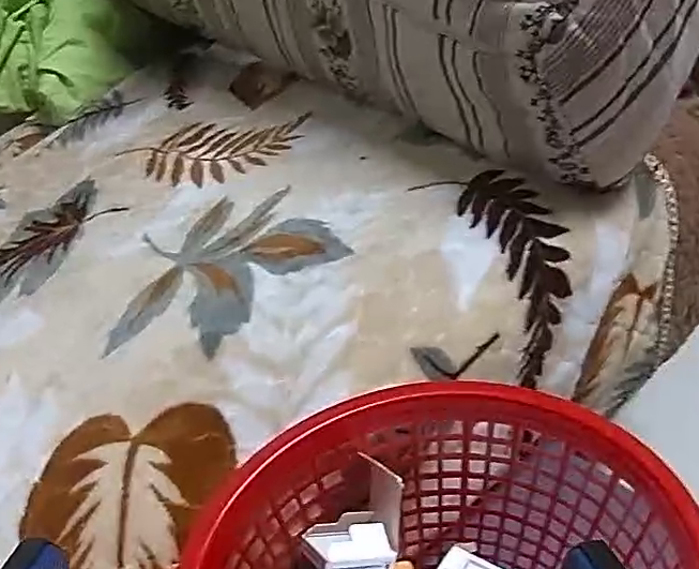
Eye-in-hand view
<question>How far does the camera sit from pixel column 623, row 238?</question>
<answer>424mm</answer>
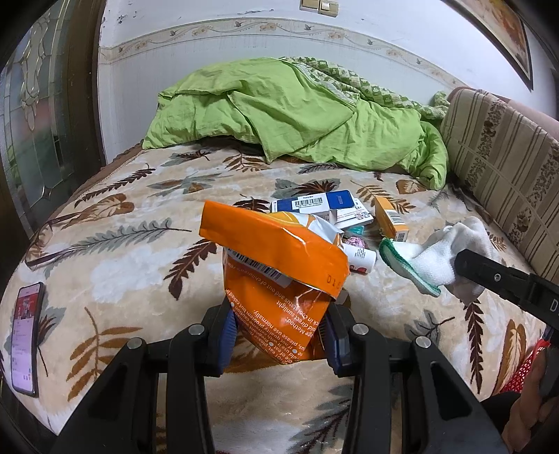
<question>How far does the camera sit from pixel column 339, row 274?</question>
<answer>81mm</answer>
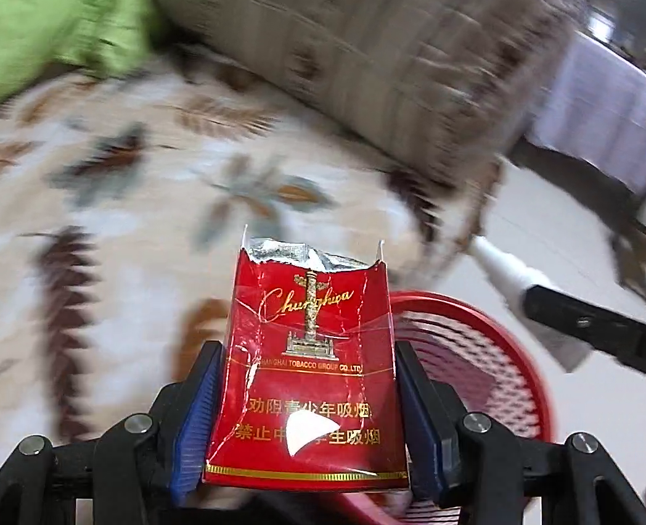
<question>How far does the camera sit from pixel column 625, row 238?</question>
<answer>1348mm</answer>
